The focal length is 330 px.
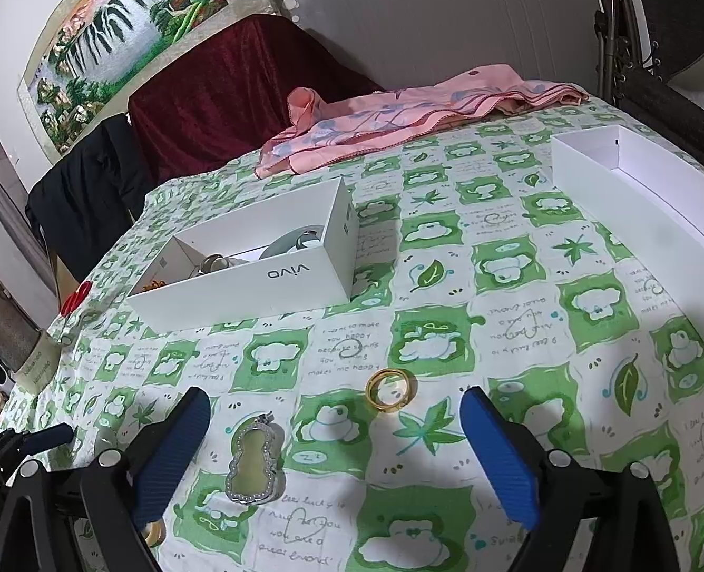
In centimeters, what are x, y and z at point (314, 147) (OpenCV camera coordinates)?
(-4.9, -19.2, 41.7)

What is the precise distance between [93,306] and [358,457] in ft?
1.482

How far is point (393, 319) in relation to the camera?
0.581 ft

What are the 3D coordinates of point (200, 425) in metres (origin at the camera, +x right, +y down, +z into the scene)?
(-0.050, 0.046, 0.091)

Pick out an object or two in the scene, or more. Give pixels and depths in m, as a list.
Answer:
- worktop (443, 485): 0.104 m

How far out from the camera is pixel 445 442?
0.118 meters

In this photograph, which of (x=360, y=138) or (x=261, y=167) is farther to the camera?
(x=261, y=167)

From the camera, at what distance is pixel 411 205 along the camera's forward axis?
261 mm

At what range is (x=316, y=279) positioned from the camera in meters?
0.191

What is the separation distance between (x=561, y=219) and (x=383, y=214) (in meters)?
0.144

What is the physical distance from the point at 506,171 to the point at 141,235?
1.948ft

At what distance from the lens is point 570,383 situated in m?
0.114

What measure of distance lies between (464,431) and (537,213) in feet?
0.565

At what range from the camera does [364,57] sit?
63.5 cm

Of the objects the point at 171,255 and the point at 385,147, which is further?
the point at 385,147

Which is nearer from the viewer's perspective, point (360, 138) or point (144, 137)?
point (360, 138)

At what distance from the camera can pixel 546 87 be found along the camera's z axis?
382mm

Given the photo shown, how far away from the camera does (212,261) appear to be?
278 mm
